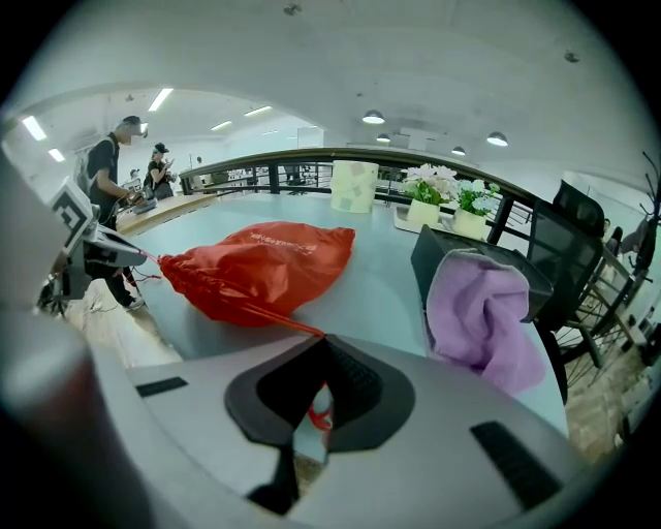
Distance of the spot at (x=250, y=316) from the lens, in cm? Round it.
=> 14
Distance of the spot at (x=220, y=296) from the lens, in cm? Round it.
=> 14
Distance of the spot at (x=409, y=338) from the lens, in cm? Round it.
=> 16
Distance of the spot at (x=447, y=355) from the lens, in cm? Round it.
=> 12
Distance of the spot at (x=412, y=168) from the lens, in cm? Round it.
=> 39
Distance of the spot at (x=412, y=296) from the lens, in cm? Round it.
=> 22
